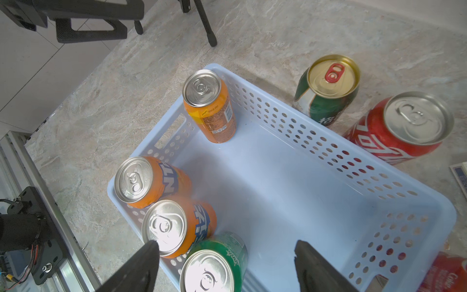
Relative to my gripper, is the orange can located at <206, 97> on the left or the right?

Left.

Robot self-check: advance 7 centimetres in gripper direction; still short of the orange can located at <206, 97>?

Yep.

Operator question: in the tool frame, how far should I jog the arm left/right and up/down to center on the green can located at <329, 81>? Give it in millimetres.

Right: 117 millimetres, up: 74 millimetres.

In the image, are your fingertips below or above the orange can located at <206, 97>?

Below.

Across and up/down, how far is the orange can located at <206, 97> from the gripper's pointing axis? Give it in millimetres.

Left: 28 millimetres, up: 53 millimetres.

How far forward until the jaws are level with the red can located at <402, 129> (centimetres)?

Approximately 9.2 centimetres.

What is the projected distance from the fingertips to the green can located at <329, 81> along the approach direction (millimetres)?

Approximately 141 millimetres.

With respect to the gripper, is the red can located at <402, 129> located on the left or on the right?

Right.

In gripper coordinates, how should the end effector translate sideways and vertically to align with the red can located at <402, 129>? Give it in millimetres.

Right: 170 millimetres, up: 37 millimetres.

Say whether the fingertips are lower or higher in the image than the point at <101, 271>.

Higher.

